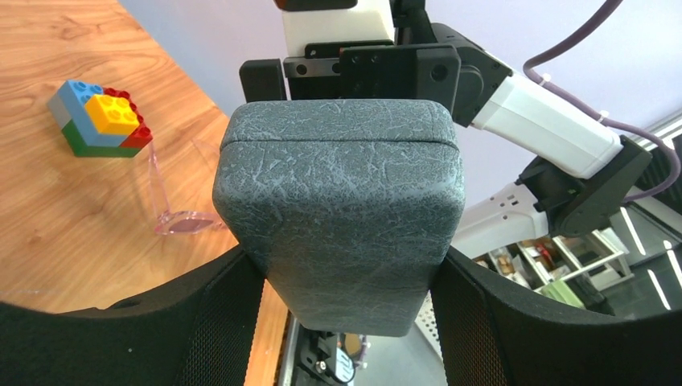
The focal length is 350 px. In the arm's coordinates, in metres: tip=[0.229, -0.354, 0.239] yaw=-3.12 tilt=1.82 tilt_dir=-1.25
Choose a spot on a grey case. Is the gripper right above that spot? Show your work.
Grey case: at (339, 186)
Going straight down, the gripper lands: below the picture
Error right in the picture ≈ -0.040 m
Error up in the picture ≈ -0.053 m (as if seen from straight overhead; perspective puts the point's pixel above the landing spot)
Picture right, in the arm's axes = (cos(yaw), sin(yaw)) = (cos(-3.12), sin(-3.12)) = (-1.000, -0.022)
Picture up, in the arm's axes = (-sin(yaw), cos(yaw)) = (0.022, -1.000)
Move = error right · picture right + error up · picture up = -0.040 · (-1.000, -0.022) + (-0.053) · (0.022, -1.000) = (0.039, 0.054) m
New position = tip + move = (0.229, -0.354) + (0.039, 0.054) = (0.268, -0.300) m
Distance to move = √(0.039² + 0.054²) = 0.067 m
Lined up (within 0.02 m)? 0.067 ≥ 0.02, so no
